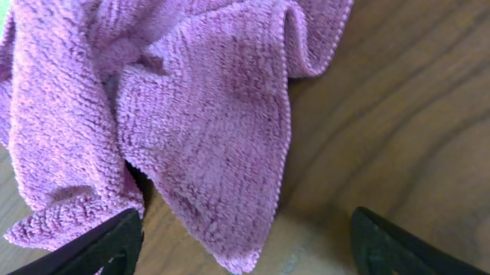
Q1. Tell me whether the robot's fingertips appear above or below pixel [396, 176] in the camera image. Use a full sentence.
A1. In the camera image, the robot's fingertips are below pixel [396, 176].

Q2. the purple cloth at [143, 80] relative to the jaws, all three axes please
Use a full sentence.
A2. The TCP reaches the purple cloth after a tool-frame translation of 1.9 inches left, 1.8 inches up and 1.8 inches forward.

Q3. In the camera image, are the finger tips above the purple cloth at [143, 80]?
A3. No.

